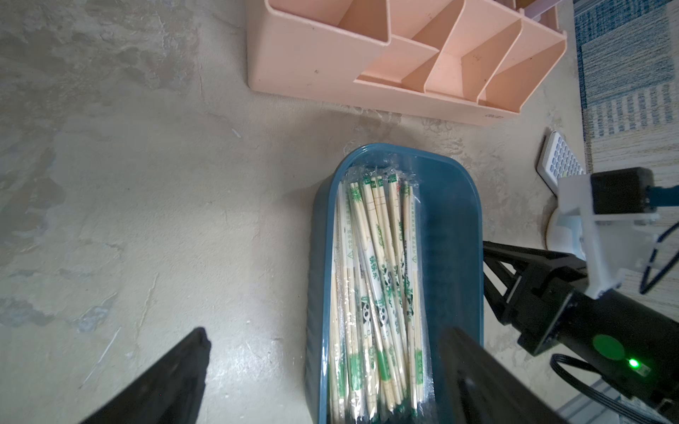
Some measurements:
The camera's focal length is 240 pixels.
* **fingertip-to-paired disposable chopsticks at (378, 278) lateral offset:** right by 4.7 cm
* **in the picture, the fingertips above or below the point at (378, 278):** below
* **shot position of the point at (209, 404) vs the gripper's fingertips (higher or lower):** lower
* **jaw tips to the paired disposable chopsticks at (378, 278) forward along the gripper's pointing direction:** 11.2 cm
